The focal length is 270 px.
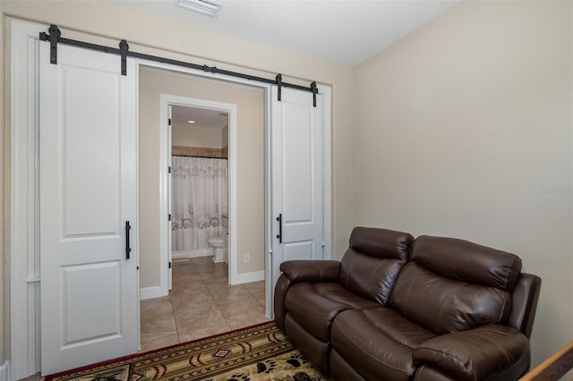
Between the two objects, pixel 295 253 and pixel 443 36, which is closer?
pixel 443 36

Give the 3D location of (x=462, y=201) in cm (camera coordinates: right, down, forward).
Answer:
(137, 9, 213)

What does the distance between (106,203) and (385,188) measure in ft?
8.32

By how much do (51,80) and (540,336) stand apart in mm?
3670

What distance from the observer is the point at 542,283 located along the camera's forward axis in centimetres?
171

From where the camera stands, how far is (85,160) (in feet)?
6.68

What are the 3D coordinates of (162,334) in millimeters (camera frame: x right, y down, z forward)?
(-1139, 1320, 2508)

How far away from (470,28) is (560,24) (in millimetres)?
560

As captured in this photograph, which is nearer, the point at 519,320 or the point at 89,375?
the point at 519,320

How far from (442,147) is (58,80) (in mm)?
2988

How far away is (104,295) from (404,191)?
8.88ft

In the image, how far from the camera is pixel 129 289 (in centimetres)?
217

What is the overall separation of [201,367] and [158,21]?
2773 mm

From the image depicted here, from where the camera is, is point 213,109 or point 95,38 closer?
point 95,38

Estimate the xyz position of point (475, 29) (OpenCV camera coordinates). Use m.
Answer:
(1.40, -1.19, 2.02)

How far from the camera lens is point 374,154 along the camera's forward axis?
9.76 feet

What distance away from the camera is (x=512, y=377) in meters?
1.30

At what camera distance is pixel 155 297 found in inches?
133

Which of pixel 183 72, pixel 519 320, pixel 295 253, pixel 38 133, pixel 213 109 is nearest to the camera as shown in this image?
pixel 519 320

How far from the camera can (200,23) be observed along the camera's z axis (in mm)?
2400

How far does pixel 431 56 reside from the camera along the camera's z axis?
2.35 metres

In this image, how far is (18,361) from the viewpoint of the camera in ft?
6.18

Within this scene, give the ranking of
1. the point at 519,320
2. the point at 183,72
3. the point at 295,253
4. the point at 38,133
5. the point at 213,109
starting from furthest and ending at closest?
the point at 213,109
the point at 295,253
the point at 183,72
the point at 38,133
the point at 519,320
